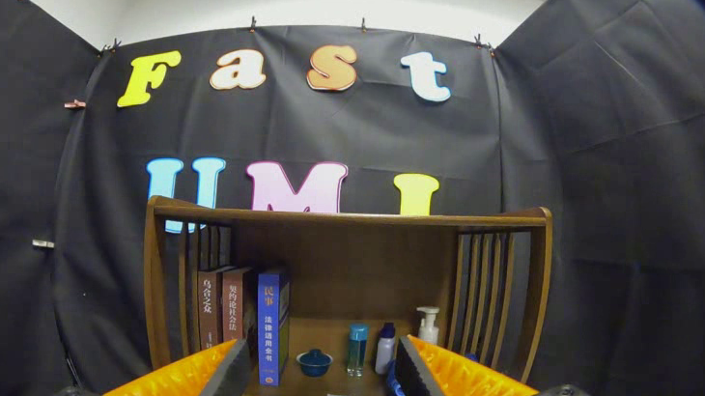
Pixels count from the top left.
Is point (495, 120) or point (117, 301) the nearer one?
Point (117, 301)
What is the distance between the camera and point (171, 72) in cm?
116.2 cm
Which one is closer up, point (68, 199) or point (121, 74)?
Point (68, 199)
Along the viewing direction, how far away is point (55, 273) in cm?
81.4 cm
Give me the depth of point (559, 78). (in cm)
94.6 cm
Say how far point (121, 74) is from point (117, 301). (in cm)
120.2 cm
